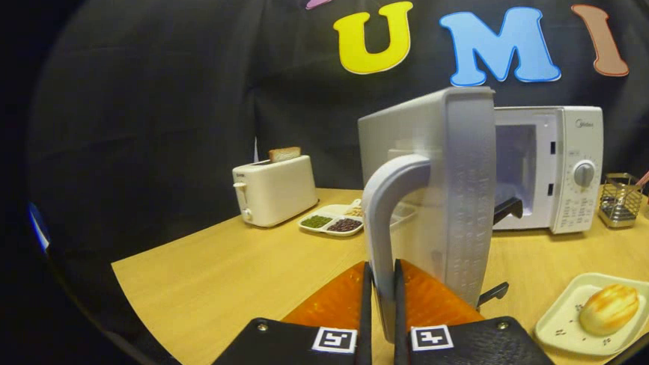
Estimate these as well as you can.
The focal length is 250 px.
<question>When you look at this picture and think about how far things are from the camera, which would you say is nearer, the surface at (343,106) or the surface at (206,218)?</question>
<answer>Between the surface at (343,106) and the surface at (206,218), the one that comes first in depth is the surface at (343,106).</answer>
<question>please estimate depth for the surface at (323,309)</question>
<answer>The surface at (323,309) lies at roughly 9.3 centimeters from the camera.</answer>
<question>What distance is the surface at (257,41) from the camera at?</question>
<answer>The z-distance from the camera to the surface at (257,41) is 101.8 centimeters.</answer>
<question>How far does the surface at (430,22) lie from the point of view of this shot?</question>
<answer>The image puts the surface at (430,22) at a depth of 56.2 centimeters.</answer>
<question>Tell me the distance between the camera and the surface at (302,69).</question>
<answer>The surface at (302,69) appears at a camera distance of 88.6 centimeters.</answer>
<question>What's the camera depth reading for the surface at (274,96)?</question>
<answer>The camera is separated from the surface at (274,96) by 99.2 centimeters.</answer>
